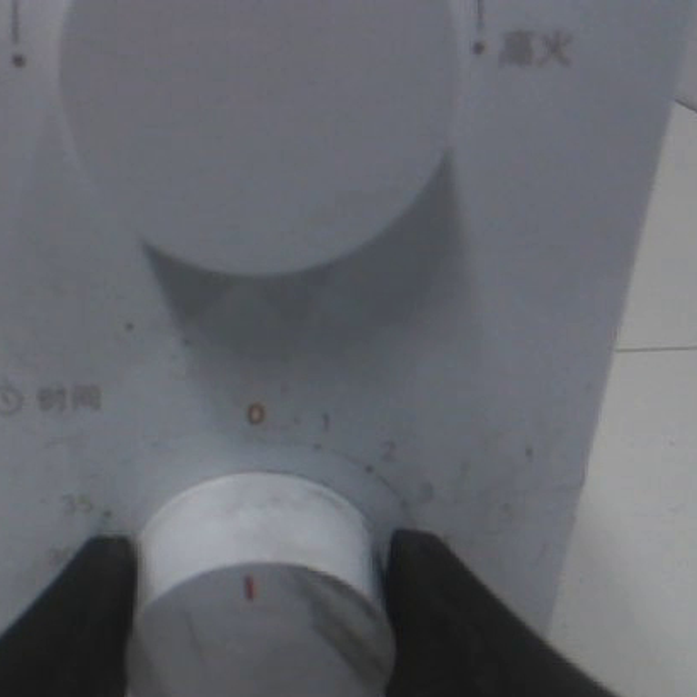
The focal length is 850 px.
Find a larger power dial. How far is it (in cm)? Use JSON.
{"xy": [262, 119], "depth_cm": 7.9}
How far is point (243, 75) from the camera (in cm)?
7.7
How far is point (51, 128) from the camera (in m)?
0.094
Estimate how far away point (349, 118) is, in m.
0.079
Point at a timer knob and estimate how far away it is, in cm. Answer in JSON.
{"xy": [254, 595], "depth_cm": 10.7}
